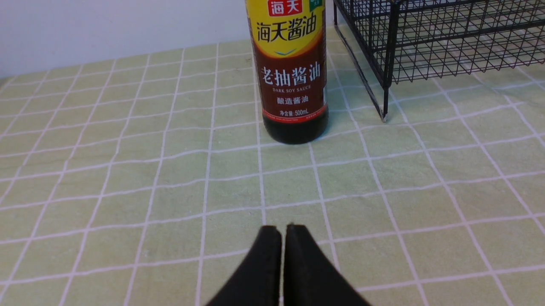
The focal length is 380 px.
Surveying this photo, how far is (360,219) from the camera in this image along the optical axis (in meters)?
0.291

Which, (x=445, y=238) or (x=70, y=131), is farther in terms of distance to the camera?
(x=70, y=131)

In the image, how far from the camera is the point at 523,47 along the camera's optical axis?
0.471 m

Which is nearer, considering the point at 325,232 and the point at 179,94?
the point at 325,232

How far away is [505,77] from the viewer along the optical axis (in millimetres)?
423

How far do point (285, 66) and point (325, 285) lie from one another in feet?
0.795

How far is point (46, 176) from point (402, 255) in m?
0.316

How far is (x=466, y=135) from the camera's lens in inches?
13.88

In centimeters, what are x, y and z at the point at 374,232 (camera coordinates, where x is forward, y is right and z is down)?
(28.1, 7.3, 5.4)

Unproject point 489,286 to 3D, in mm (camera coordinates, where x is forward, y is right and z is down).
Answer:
(243, 136, 81)

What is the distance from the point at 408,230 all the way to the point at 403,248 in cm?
1.7

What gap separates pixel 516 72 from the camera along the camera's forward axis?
0.431m

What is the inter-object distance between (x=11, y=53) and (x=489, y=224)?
57.4 cm

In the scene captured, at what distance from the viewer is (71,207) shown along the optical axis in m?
0.324

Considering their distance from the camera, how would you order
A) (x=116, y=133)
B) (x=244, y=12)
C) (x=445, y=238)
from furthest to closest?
(x=244, y=12) > (x=116, y=133) > (x=445, y=238)

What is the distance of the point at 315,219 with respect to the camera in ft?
0.963

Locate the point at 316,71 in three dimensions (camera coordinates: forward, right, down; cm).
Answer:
(31.4, 3.5, -7.1)

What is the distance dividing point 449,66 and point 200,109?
28.8 centimetres

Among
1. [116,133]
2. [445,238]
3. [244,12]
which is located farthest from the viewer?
[244,12]

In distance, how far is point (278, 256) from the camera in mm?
94

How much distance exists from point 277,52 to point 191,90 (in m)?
0.188

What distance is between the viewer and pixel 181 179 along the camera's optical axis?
1.112ft
